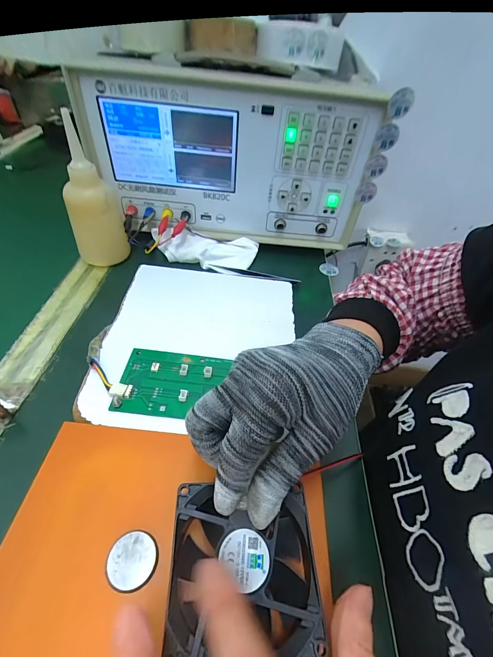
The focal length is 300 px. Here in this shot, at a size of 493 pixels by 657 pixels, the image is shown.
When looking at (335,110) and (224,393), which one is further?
(335,110)

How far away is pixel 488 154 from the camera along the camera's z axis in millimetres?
460

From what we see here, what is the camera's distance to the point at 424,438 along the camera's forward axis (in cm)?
19.4

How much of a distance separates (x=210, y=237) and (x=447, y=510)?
1.262ft

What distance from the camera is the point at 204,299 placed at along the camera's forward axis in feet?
1.329

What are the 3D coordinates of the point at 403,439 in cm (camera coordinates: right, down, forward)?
(10.9, 7.7, 20.9)

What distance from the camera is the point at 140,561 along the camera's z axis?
7.13 inches

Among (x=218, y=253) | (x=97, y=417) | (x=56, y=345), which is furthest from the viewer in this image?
(x=218, y=253)

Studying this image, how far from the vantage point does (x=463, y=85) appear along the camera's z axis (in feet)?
1.137

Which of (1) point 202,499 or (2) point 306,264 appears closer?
(1) point 202,499

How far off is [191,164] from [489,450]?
1.318ft

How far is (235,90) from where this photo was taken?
0.322 m

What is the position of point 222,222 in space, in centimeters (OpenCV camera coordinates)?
(-3.4, -15.0, 42.9)

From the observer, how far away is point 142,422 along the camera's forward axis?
24.6 centimetres

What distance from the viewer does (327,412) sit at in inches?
6.80

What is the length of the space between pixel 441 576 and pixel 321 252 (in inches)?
14.75

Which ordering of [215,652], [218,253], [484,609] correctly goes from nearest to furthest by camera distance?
1. [215,652]
2. [484,609]
3. [218,253]

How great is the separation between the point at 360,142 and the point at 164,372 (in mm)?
336

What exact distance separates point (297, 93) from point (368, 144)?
0.326ft

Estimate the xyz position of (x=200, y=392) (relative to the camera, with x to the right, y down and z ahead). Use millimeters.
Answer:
(-41, 57, 267)

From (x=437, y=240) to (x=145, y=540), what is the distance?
2.312 ft

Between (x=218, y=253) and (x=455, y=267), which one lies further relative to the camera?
(x=218, y=253)

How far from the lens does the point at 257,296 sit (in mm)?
403
